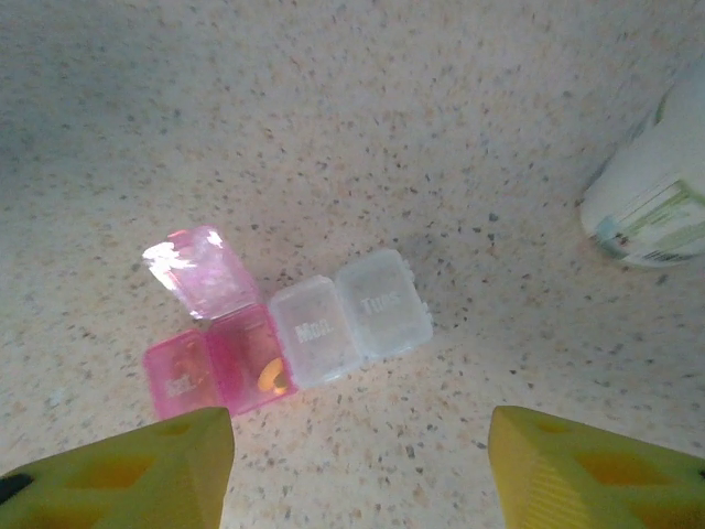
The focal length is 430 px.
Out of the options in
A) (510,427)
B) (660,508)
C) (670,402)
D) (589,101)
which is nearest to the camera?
(660,508)

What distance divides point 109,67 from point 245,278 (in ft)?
0.54

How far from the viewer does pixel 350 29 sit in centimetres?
22.4

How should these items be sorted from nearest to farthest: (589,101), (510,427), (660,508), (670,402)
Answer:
(660,508) < (510,427) < (670,402) < (589,101)

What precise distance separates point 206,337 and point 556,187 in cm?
16.3

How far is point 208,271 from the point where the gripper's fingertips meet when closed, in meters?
0.10

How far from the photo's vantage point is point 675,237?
0.14m

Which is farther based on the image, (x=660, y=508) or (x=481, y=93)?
(x=481, y=93)

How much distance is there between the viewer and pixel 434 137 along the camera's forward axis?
0.20m

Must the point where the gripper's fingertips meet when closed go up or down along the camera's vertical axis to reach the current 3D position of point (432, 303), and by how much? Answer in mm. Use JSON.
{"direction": "up", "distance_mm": 20}

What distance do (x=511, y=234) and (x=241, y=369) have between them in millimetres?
127

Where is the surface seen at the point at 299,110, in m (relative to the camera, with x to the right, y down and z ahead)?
(-0.028, -0.080, 0.217)

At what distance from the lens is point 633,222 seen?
0.15 m

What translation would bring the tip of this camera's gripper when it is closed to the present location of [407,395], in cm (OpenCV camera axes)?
(2.1, 1.8, 8.7)

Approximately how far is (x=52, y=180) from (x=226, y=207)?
103 millimetres

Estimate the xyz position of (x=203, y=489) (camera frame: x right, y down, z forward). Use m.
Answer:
(-0.027, 0.040, 0.077)

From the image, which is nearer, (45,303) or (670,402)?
(670,402)

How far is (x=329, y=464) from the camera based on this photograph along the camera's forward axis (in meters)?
0.18

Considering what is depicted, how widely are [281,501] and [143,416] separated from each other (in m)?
0.07

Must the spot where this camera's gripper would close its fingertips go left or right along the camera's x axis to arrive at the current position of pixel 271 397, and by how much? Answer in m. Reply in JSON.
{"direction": "left", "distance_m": 0.033}

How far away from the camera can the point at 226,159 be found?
0.22 meters

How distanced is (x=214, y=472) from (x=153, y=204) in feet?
0.56

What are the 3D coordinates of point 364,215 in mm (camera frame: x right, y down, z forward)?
(5, -25, 200)

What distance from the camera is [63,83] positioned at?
243mm

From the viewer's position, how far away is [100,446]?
0.07 metres

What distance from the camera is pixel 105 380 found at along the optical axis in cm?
19.9

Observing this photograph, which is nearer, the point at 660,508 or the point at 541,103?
the point at 660,508
